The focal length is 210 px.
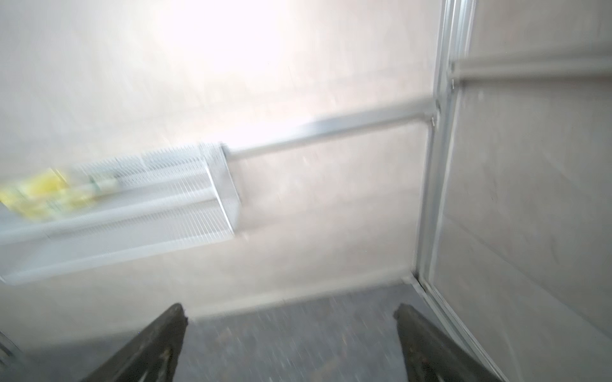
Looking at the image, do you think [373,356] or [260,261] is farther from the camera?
[260,261]

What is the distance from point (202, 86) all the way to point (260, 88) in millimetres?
100

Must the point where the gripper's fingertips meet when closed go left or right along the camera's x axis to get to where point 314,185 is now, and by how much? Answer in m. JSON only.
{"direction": "right", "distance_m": 0.043}

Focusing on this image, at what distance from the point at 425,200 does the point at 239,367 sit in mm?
552

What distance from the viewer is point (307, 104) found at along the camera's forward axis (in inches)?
15.93

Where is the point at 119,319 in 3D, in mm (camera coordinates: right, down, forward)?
(-488, 332, 593)

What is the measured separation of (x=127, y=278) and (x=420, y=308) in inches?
28.46

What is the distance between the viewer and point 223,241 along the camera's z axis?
52.7 cm

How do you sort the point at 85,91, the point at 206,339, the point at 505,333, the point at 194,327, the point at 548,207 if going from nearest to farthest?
the point at 548,207, the point at 85,91, the point at 505,333, the point at 206,339, the point at 194,327

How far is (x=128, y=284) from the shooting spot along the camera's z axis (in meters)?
0.55

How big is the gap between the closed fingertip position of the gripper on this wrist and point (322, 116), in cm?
36.8

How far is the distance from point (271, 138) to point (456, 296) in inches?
21.92

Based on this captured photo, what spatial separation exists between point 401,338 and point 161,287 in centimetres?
64.7

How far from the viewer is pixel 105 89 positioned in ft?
1.20

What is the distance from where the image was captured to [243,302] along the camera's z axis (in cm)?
59.2

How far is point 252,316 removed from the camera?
0.55 metres

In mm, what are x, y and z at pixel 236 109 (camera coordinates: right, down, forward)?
(-107, -142, 395)

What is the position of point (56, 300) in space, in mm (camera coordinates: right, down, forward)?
(-613, 262, 550)

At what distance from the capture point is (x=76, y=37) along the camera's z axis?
1.092 feet

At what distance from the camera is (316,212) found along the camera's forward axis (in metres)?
0.51

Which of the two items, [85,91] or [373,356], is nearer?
[85,91]

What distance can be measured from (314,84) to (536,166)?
0.35m

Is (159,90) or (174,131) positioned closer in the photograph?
(159,90)

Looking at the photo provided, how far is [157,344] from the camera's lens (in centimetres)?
7.5

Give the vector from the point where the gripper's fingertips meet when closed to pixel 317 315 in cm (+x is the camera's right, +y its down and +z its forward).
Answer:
(5.4, 23.3, 42.9)

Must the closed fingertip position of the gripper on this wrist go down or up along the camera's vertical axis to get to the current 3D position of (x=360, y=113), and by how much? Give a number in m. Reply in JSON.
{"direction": "up", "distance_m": 0.187}

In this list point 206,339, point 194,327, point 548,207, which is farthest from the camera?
point 194,327
